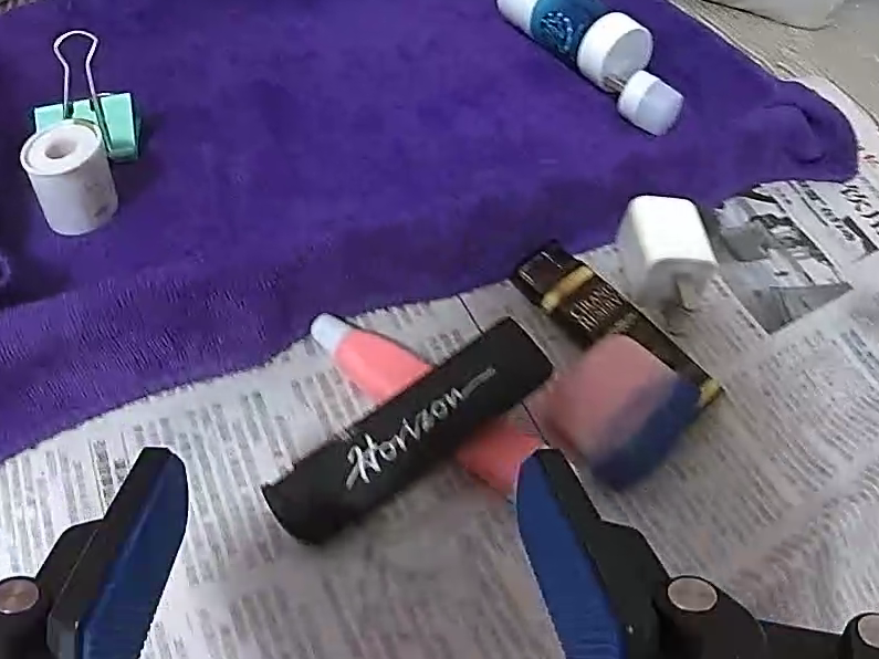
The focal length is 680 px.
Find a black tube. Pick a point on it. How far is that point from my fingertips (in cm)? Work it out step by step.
Where the fingertips would meet: at (351, 465), depth: about 13.1 cm
Black tube: at (414, 433), depth: about 16.5 cm
Ahead = object depth - fingertip depth = 16.5 - 13.1 = 3.4 cm
Right of the fingertips: about 1.5 cm
Down from the fingertips: about 0.1 cm
Straight-line distance = sqrt(ahead^2 + right^2 + down^2) = sqrt(3.4^2 + 1.5^2 + 0.1^2) = 3.7 cm
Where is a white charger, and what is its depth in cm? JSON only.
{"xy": [670, 244], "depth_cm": 19.9}
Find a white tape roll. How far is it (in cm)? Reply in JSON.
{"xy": [71, 181], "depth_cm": 21.2}
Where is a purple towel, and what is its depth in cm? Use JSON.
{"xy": [320, 117], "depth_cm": 27.1}
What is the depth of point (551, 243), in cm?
21.8
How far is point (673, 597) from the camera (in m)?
0.072
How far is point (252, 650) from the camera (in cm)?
14.5
